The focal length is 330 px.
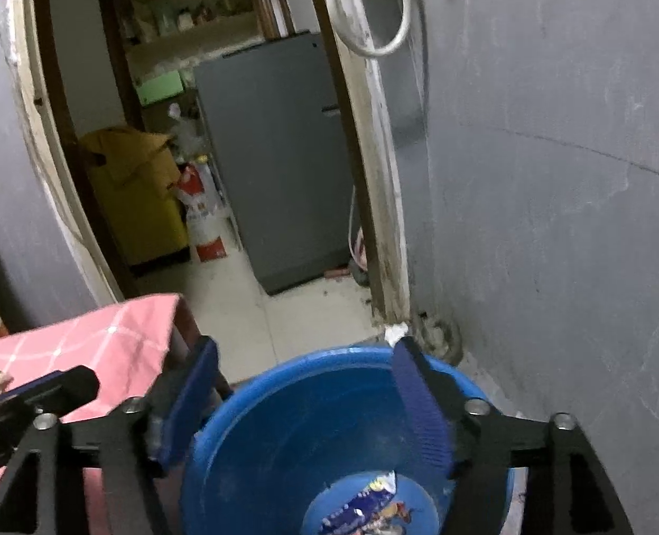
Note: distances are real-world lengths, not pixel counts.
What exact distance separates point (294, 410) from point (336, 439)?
0.301 ft

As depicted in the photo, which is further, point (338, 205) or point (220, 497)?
point (338, 205)

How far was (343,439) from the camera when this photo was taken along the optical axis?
376 mm

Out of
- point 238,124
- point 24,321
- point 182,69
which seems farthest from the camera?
point 182,69

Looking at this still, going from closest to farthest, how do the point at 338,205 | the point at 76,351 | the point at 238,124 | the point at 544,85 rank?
1. the point at 76,351
2. the point at 544,85
3. the point at 238,124
4. the point at 338,205

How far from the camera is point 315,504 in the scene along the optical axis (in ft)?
1.294

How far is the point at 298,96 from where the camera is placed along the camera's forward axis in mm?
911

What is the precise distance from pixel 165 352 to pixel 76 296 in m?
0.536

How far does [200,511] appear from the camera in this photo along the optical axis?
0.199 metres

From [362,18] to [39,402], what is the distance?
2.455 ft

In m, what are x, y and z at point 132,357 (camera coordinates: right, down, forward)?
(-0.177, 0.085, 0.250)

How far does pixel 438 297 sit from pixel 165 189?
128.6cm

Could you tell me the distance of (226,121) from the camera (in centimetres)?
86.1

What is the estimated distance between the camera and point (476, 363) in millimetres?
756

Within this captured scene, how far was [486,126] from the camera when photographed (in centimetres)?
48.1

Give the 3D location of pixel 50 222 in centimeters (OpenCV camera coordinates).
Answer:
(-60.7, -9.4, 51.3)

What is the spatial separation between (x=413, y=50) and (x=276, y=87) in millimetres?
468

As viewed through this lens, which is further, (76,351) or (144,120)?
(144,120)

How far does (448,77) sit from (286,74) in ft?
1.830

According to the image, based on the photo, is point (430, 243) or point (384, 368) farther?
point (430, 243)

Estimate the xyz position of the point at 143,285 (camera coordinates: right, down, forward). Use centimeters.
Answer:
(-95.3, 10.0, 147.8)

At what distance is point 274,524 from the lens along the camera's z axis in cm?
30.9

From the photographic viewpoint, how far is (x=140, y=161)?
1.278 metres
